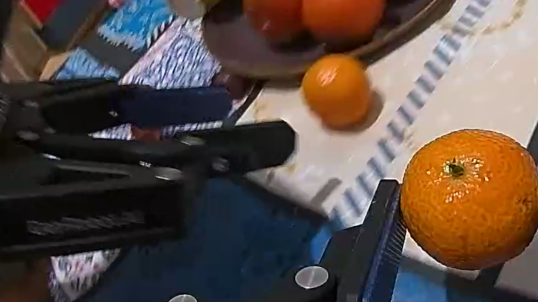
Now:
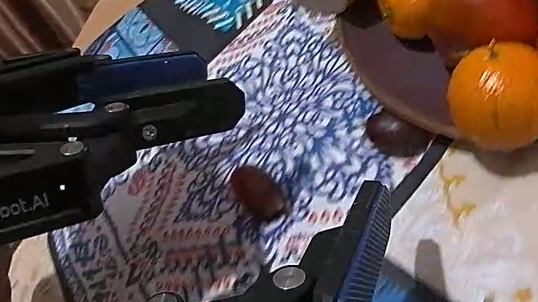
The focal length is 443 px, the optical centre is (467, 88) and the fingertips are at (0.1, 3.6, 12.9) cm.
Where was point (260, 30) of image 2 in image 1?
[161, 44]
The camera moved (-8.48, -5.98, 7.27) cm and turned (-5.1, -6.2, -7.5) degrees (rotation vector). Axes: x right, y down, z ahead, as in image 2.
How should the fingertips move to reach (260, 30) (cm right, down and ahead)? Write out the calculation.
Match in image 1: (161, 44)
Lens distortion: too large to triangulate
Estimated depth ≈ 25.1 cm
Right of the camera ≈ -12.9 cm
Down from the camera ≈ -3.6 cm
Offset = (right, down, depth) - fingertips = (-12.9, -3.6, 25.1) - (0.1, 3.6, 12.9) = (-13.0, -7.2, 12.2) cm
Would closing now pinch that exact spot? no
